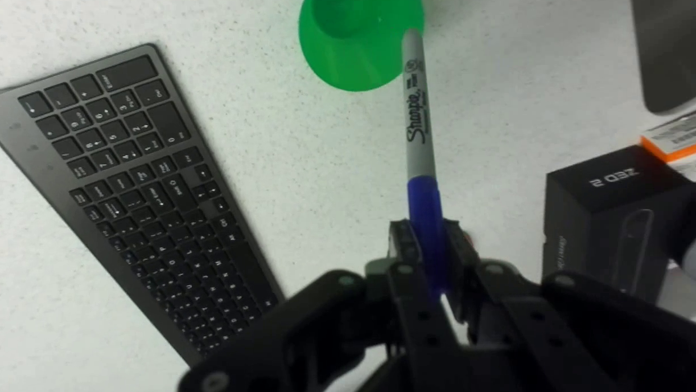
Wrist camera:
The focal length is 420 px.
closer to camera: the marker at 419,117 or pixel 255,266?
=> The marker at 419,117.
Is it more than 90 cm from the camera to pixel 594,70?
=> No.
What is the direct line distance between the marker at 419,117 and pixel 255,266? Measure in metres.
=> 0.301 m.
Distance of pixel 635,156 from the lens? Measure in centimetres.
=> 43.3 cm.
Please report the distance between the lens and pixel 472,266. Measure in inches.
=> 5.2 in.
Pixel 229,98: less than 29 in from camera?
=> Yes.
